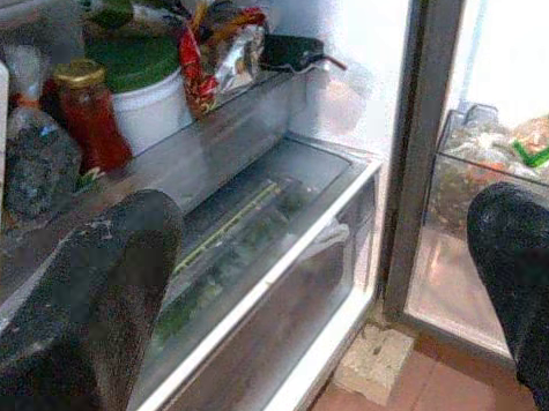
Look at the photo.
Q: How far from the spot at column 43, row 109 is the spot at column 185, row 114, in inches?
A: 5.4 in
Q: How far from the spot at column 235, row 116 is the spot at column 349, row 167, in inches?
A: 6.8 in
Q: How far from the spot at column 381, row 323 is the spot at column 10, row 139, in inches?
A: 25.0 in
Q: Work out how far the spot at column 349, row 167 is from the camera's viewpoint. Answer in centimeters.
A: 61.6 cm
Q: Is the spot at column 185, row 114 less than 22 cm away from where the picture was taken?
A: No
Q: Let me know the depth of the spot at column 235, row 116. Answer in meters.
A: 0.538 m
